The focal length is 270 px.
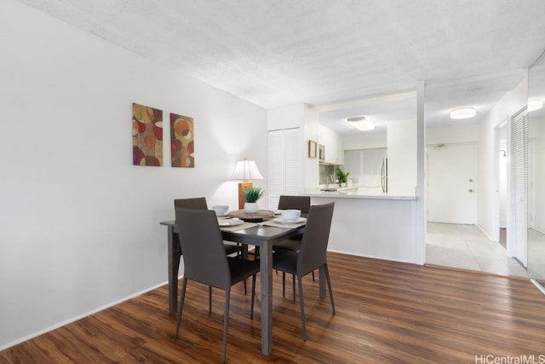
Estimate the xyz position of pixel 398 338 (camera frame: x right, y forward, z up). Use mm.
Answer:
(876, 1867, -1087)

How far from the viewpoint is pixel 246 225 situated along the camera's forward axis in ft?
7.06

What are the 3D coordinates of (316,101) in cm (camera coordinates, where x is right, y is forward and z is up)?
(69, 420, 127)

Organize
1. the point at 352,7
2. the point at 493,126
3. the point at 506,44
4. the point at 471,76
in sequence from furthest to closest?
the point at 493,126, the point at 471,76, the point at 506,44, the point at 352,7

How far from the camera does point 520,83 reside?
133 inches

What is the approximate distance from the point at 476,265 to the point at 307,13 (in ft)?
11.7

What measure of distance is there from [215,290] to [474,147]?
6365mm

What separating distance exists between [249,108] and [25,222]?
119 inches

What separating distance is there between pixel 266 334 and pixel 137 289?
157 centimetres

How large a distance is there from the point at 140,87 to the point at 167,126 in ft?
1.49

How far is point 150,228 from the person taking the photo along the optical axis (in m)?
2.74

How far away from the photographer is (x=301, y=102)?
14.0 feet

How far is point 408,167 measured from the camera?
18.1ft

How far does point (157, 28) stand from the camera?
7.20 ft

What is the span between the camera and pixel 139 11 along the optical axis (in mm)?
1973

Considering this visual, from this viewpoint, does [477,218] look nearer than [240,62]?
No

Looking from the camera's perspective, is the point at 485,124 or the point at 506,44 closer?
the point at 506,44

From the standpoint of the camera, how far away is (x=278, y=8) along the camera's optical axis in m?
1.93

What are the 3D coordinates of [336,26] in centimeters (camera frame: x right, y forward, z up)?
(52, 216, 125)

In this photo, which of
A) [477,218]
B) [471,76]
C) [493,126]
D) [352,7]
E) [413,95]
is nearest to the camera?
[352,7]

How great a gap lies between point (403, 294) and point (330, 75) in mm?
2484

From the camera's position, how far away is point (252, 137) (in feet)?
14.0

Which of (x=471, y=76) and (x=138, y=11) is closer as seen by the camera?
(x=138, y=11)
